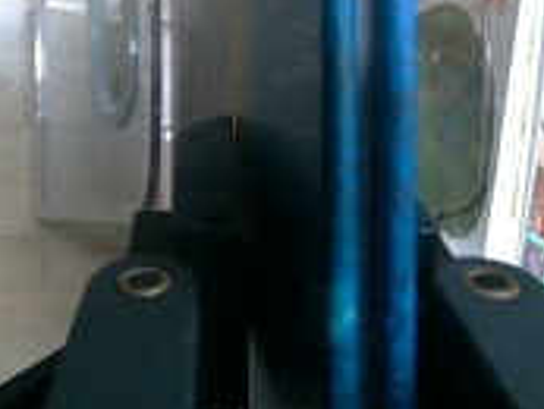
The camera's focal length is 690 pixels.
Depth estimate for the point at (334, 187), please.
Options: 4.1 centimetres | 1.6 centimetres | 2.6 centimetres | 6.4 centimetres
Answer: 6.4 centimetres
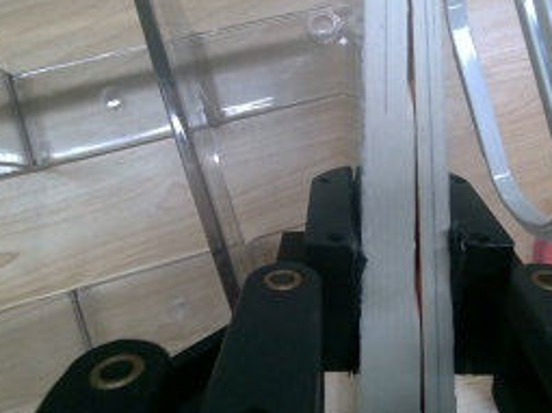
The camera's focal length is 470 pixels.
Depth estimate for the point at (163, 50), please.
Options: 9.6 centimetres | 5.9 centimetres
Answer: 9.6 centimetres
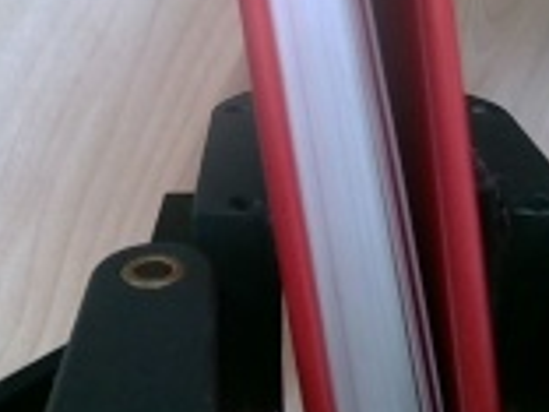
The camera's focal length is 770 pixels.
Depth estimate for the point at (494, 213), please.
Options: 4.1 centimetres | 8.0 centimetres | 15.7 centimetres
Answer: 8.0 centimetres
